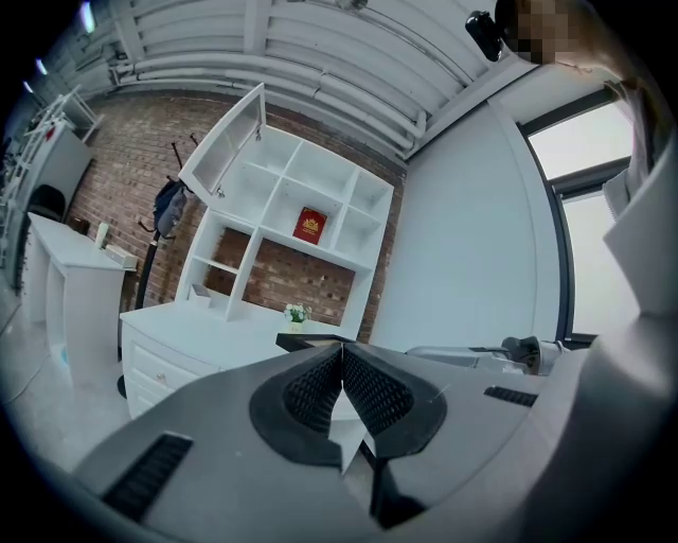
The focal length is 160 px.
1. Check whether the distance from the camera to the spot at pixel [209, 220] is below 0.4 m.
no
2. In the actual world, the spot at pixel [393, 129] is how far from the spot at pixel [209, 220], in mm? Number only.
1693
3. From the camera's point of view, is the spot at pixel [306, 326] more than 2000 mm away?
no
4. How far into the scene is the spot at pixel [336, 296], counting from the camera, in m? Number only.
1.259
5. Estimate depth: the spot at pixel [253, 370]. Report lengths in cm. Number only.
6.8
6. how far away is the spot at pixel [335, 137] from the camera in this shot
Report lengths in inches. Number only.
53.4
